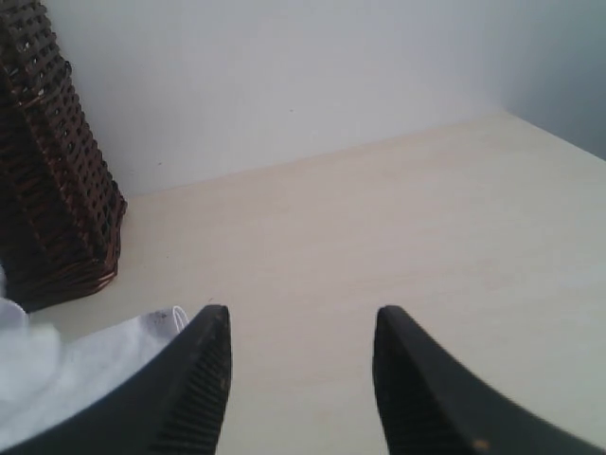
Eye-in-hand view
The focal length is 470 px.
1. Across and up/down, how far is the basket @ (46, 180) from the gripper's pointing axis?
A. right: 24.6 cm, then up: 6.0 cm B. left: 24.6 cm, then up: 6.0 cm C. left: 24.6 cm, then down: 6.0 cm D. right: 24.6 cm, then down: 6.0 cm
C.
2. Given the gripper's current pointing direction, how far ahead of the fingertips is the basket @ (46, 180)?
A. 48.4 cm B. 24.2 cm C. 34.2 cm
C.
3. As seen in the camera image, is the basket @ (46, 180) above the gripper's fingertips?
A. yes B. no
A.
